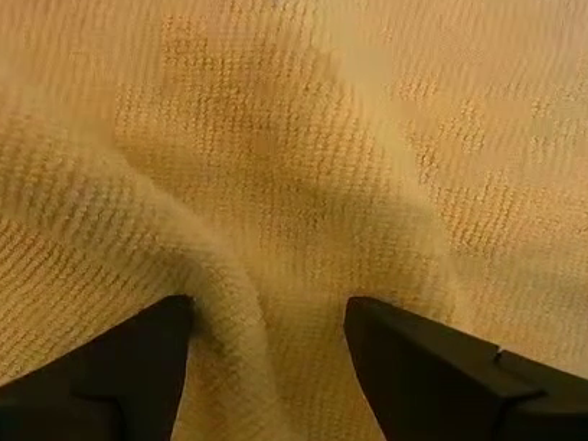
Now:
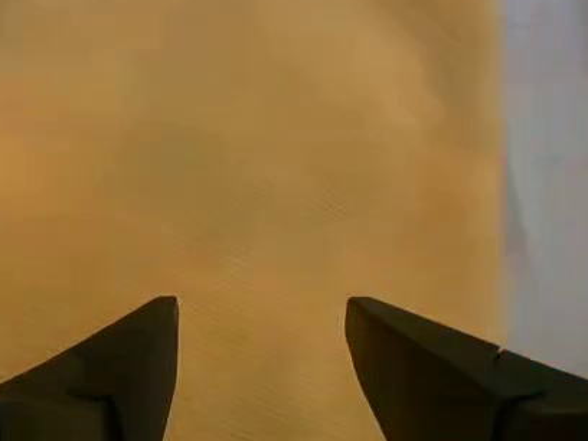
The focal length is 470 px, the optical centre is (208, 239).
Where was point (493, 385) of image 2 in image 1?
on the gripper
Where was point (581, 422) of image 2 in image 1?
on the gripper
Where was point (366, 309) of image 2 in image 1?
on the gripper
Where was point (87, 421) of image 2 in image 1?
on the gripper
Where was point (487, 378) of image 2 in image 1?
on the gripper
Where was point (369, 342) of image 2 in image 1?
on the gripper
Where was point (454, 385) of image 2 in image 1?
on the gripper
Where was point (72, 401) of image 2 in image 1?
on the gripper
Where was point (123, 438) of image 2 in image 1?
on the gripper
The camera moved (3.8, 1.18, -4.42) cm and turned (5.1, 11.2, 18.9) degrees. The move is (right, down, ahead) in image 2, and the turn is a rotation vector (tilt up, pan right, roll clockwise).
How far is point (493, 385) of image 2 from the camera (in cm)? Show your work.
Match in image 1: it moves with the camera, so can't triangulate
Estimated depth ~ 6.0 cm
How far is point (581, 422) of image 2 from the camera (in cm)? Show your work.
Match in image 1: it moves with the camera, so can't triangulate
Estimated depth ~ 4.5 cm
